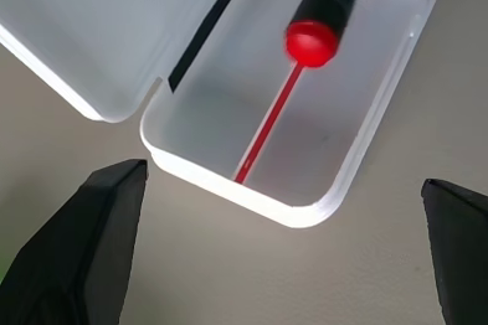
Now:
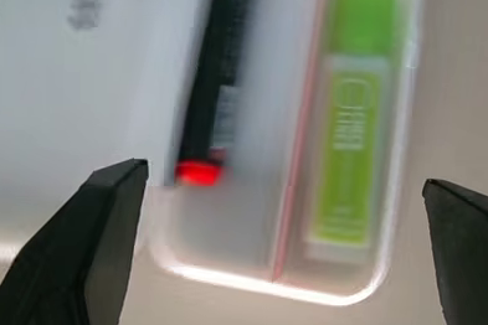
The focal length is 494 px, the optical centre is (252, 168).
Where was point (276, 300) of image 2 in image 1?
[231, 209]
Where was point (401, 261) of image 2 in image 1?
[353, 200]
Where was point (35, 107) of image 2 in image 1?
out of view
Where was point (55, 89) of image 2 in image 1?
out of view
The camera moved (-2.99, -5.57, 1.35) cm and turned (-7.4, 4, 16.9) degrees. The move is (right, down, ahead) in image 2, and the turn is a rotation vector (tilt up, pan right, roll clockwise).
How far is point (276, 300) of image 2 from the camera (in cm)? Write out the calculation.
Same point in image 1: (231, 209)
Lens distortion: small
With the camera's turn undone = (231, 209) rotated by (7.4, -4, -16.9) degrees = (200, 155)
Shift in y = 155 - 300 = -145 px
Pixels from centre = 155 - 168 = -13 px
Depth = (focal length · move down - pixels from centre · move ahead) / shift = (494 · (-5.57) - (-13) · 1.35) / (-145) = (-2751.58 - (-17.55)) / (-145) = -2734.03 / (-145) = 18.9 cm
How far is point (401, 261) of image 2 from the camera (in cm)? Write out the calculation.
Same point in image 1: (353, 200)
Lens distortion: small
With the camera's turn undone = (353, 200) rotated by (7.4, -4, -16.9) degrees = (314, 112)
Shift in y = 112 - 261 = -149 px
Pixels from centre = 112 - 168 = -56 px
Depth = (focal length · move down - pixels from centre · move ahead) / shift = (494 · (-5.57) - (-56) · 1.35) / (-149) = (-2751.58 - (-75.6)) / (-149) = -2675.98 / (-149) = 18.0 cm
